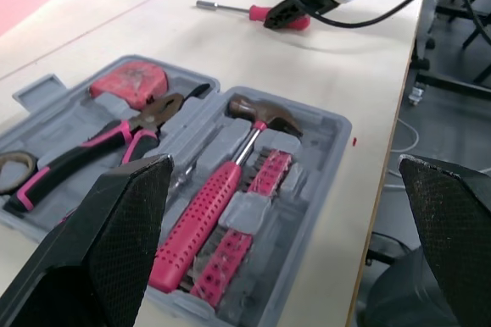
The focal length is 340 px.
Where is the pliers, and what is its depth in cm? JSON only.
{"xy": [136, 133], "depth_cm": 28.0}
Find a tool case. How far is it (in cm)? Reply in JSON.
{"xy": [202, 137], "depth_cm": 27.6}
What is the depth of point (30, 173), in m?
0.244
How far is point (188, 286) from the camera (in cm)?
19.0
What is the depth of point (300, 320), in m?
0.190
